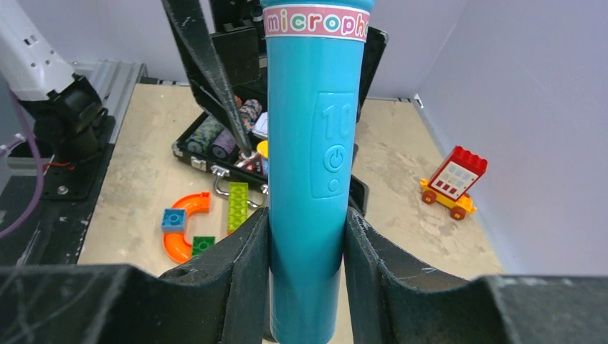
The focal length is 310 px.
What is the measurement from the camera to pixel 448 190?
60.6 centimetres

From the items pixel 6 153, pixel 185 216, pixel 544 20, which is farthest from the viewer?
pixel 544 20

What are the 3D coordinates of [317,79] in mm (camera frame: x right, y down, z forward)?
(3, -31, 99)

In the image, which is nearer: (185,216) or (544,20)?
(185,216)

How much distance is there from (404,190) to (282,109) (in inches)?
22.98

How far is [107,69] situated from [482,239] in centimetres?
88.4

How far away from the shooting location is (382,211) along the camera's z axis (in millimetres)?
603

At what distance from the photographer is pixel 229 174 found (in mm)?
548

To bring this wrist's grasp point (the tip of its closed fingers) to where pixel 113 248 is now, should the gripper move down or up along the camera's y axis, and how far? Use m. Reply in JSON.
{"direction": "down", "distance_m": 0.081}

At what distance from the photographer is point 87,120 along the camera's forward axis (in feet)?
1.55

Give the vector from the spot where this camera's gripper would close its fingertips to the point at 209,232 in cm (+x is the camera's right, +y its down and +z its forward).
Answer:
(-16.1, 6.5, 35.7)

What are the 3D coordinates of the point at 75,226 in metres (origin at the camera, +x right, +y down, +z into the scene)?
(-0.355, 0.075, 0.466)

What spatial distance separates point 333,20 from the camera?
9.2 cm

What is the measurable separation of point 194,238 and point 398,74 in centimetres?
70.1

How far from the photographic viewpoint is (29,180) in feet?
1.61

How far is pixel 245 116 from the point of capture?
25.12 inches

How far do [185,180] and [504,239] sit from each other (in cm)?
62.0

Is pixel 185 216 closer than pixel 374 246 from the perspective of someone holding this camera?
No

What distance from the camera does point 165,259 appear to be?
46.4 centimetres

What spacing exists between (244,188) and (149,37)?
434mm

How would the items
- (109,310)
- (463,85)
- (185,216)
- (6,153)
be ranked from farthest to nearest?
1. (463,85)
2. (6,153)
3. (185,216)
4. (109,310)

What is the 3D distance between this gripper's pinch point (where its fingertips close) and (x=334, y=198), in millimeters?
39

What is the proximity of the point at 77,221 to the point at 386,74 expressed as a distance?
30.77 inches

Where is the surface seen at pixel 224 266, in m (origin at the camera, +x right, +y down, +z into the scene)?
(-0.021, 0.022, 0.077)

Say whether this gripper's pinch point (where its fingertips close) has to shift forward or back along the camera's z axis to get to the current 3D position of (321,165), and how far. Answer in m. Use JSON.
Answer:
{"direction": "back", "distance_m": 0.039}

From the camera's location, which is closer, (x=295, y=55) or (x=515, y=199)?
(x=295, y=55)

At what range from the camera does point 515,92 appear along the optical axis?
0.60 m
